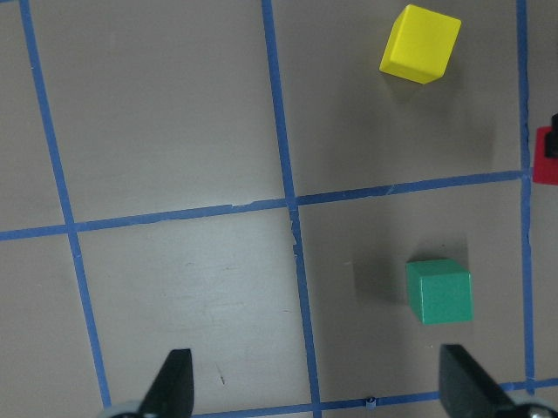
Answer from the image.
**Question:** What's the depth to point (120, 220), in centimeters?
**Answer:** It's about 43.2cm away.

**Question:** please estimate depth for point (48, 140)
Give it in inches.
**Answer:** Roughly 16.5in.

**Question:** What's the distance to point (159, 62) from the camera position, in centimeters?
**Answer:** Approximately 40.4cm.

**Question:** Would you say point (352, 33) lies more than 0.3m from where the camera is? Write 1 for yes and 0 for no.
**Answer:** 1

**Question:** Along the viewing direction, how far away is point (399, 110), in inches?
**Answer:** Point (399, 110) sits about 16.0in away.

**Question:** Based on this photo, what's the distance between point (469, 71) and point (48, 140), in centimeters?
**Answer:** Looks like 43.4cm.

